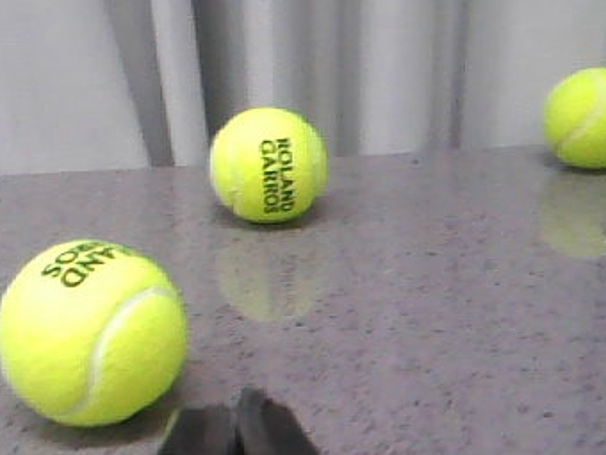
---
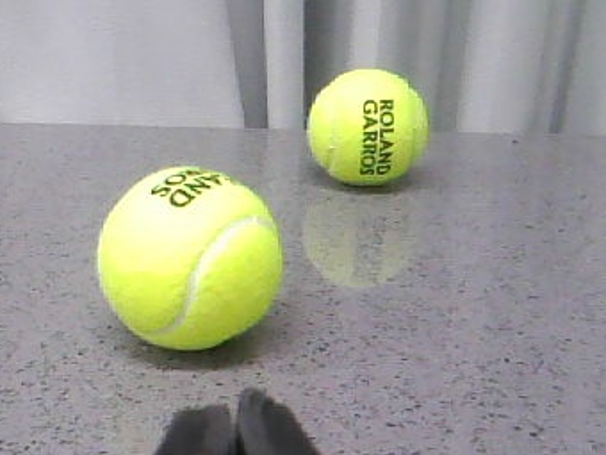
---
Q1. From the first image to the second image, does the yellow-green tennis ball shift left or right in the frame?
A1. right

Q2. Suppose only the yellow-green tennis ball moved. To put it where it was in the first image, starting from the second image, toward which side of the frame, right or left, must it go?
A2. left

